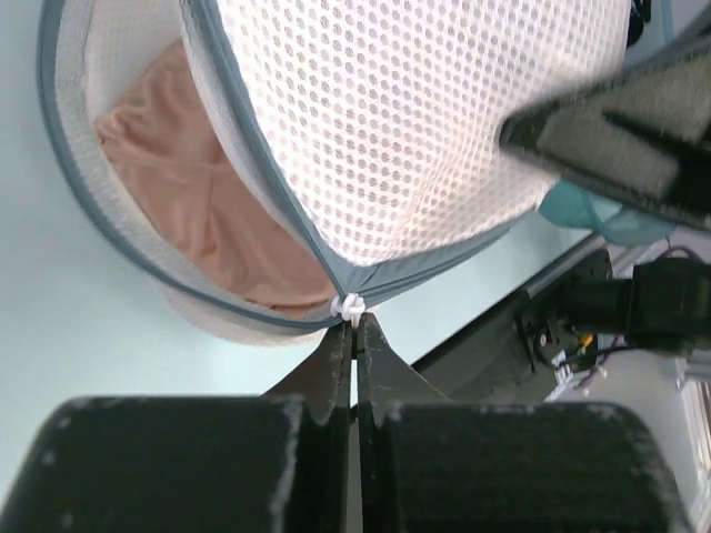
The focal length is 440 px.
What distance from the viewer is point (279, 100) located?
11.8cm

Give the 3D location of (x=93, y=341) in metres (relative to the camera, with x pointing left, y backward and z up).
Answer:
(0.138, -0.223, -0.037)

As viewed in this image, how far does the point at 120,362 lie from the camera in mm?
231

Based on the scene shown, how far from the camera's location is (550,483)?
31 mm

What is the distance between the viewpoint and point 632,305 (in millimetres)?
412

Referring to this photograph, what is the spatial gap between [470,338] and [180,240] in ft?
0.873

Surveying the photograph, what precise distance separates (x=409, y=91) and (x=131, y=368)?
0.202 metres

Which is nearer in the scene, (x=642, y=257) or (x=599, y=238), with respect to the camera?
(x=599, y=238)

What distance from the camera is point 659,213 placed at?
0.163 metres

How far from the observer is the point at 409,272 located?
0.478 ft

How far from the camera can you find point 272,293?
0.793 feet

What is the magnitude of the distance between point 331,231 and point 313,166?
0.020 m

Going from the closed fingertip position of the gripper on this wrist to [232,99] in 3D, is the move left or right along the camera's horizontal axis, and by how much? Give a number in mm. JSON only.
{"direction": "left", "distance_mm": 31}

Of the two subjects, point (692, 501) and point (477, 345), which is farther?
point (692, 501)

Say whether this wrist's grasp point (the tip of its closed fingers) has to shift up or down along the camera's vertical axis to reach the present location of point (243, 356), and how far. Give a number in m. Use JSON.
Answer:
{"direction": "down", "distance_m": 0.037}

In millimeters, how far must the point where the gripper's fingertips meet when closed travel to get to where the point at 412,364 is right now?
223

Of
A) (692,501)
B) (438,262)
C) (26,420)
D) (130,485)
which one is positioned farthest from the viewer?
(692,501)

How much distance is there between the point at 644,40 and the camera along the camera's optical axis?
0.513 m

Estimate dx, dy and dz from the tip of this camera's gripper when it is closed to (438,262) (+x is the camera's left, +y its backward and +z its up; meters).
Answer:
(-0.029, -0.002, 0.020)

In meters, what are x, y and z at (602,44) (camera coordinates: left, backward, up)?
(-0.088, -0.155, 0.081)

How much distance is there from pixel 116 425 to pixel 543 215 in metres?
0.478

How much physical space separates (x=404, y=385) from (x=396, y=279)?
0.200 feet

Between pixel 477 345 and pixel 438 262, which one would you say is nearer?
pixel 438 262

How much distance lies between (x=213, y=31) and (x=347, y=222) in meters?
0.061

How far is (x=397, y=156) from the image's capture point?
138 millimetres

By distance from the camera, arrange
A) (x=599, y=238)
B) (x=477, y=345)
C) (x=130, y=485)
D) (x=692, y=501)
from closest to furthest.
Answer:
(x=130, y=485) → (x=477, y=345) → (x=599, y=238) → (x=692, y=501)

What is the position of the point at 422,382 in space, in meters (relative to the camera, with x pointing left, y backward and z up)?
(-0.013, -0.088, -0.023)
